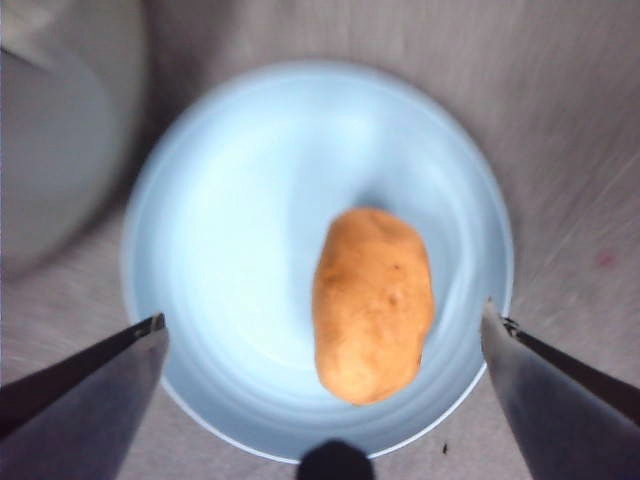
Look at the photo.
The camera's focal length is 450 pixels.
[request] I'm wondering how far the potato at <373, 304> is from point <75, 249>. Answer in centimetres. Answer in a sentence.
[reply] In the real scene, point <75, 249> and the potato at <373, 304> are separated by 18.6 centimetres, point to point.
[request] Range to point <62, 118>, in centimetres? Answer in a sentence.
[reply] The estimated depth of point <62, 118> from the camera is 18.7 centimetres.
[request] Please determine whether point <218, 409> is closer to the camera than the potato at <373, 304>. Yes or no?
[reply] No
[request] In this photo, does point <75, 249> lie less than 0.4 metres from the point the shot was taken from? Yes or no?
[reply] Yes
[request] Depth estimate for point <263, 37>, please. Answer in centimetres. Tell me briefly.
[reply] The distance from the camera to point <263, 37> is 26.4 centimetres.
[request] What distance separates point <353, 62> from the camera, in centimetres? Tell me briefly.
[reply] Point <353, 62> sits 25.9 centimetres from the camera.
